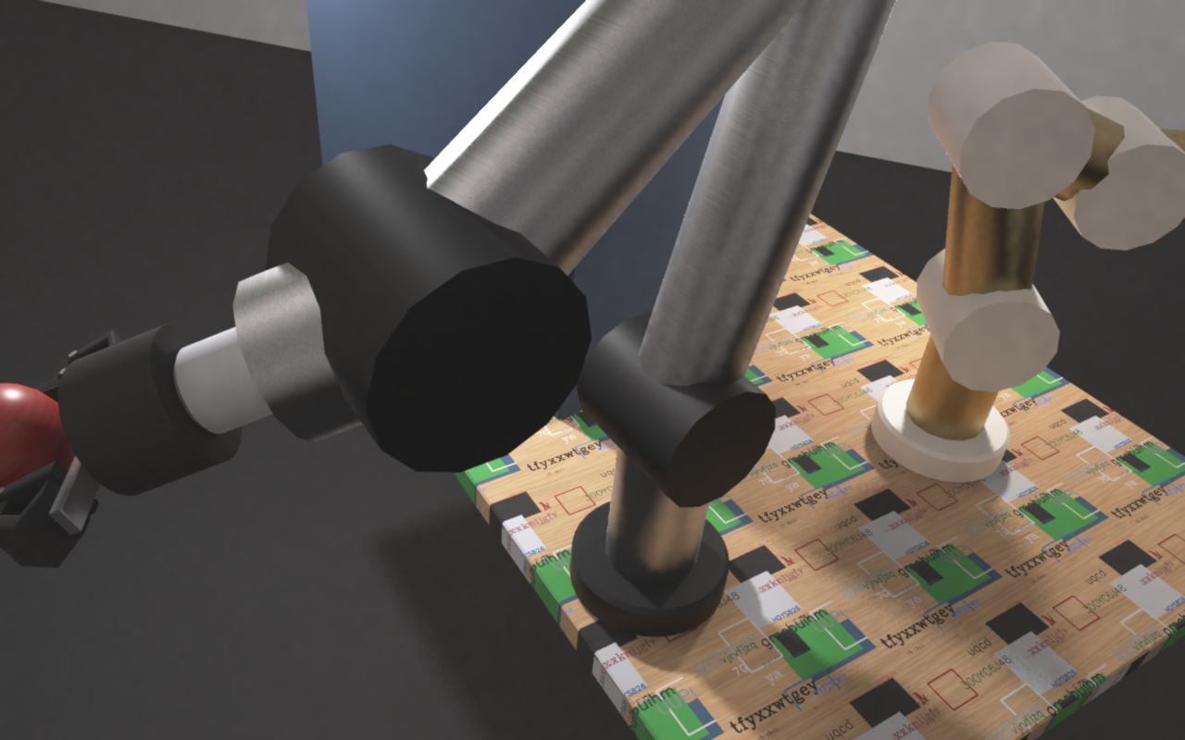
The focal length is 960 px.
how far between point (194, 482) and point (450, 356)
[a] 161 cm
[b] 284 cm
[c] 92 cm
a
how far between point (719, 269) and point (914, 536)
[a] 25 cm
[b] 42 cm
b
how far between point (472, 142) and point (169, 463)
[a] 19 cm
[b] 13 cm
a
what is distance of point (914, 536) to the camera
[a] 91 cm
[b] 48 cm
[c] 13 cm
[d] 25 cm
a
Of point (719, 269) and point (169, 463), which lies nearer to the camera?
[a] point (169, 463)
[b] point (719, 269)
a
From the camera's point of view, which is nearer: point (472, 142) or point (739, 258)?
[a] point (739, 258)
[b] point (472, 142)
b
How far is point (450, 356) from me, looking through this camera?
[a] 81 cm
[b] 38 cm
b
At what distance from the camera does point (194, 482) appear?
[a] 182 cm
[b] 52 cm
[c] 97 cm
a
